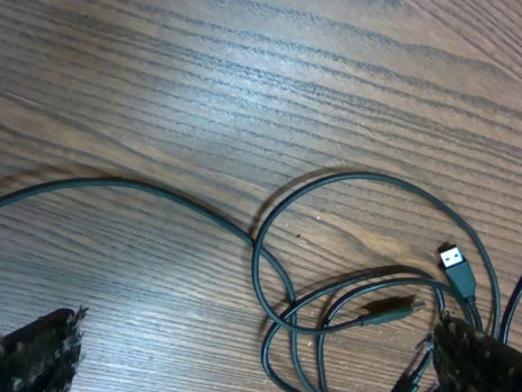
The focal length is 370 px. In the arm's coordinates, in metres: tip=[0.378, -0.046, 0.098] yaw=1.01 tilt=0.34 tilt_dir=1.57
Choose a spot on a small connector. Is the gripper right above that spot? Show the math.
Small connector: at (457, 268)
Where the gripper would land: (203, 214)
Error right in the image ≈ 0.170 m
Error up in the image ≈ -0.051 m
Image right, in the arm's axes = (cos(yaw), sin(yaw)) = (cos(1.01), sin(1.01)) = (0.532, 0.847)
Image up, in the arm's axes = (-sin(yaw), cos(yaw)) = (-0.847, 0.532)
Move = error right · image right + error up · image up = 0.170 · (0.532, 0.847) + (-0.051) · (-0.847, 0.532) = (0.134, 0.117) m
Target = tip + move = (0.378, -0.046) + (0.134, 0.117) = (0.512, 0.071) m
Distance to move = √(0.134² + 0.117²) = 0.178 m
Lined up (within 0.02 m)? 0.178 ≥ 0.02, so no
